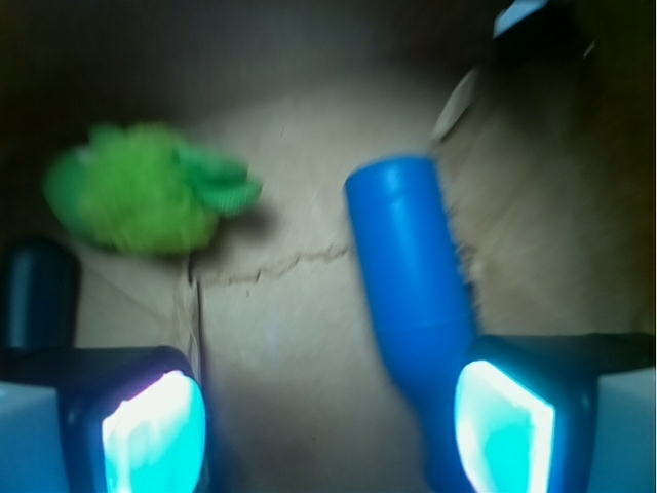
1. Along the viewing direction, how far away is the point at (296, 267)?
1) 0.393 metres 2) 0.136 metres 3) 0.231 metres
2
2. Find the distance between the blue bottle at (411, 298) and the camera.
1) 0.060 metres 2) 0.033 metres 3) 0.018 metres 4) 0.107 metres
4
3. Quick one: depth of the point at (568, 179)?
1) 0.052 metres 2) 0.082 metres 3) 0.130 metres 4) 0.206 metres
3
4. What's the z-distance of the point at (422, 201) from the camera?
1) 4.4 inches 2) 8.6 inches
1
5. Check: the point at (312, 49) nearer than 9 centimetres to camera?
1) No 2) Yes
1
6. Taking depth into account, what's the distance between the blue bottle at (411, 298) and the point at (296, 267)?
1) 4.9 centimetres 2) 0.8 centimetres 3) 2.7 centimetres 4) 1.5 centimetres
1
